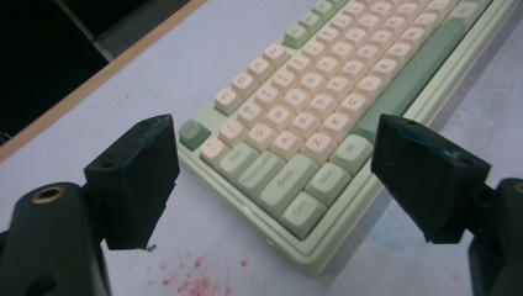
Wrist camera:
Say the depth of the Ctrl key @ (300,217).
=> 14.1 cm
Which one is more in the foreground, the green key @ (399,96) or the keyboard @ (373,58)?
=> The green key
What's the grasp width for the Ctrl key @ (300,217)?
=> 1.7 cm
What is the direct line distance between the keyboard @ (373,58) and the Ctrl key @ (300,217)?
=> 13.0 cm
